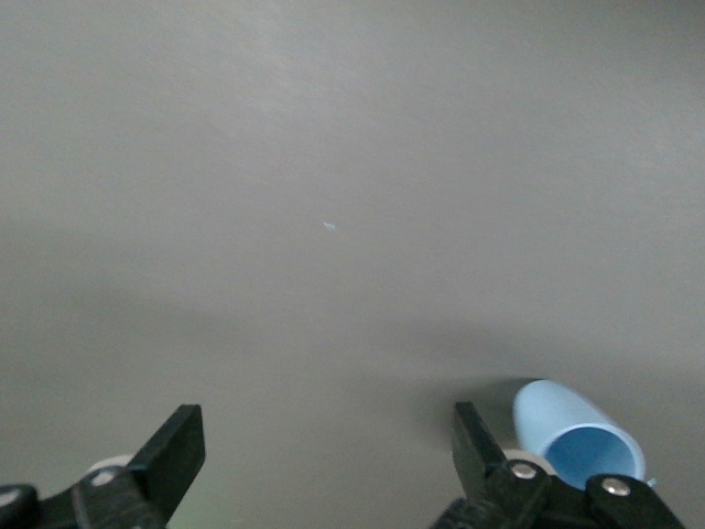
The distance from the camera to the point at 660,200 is 14.9 in.
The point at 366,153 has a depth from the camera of 15.5 in.
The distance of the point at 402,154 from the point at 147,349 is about 13.0 in.
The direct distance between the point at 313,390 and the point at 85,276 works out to 10.5 in.
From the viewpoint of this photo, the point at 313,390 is 17.3 in away.
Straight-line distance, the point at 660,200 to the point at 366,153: 10.5 in.
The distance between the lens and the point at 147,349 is 17.7 in.
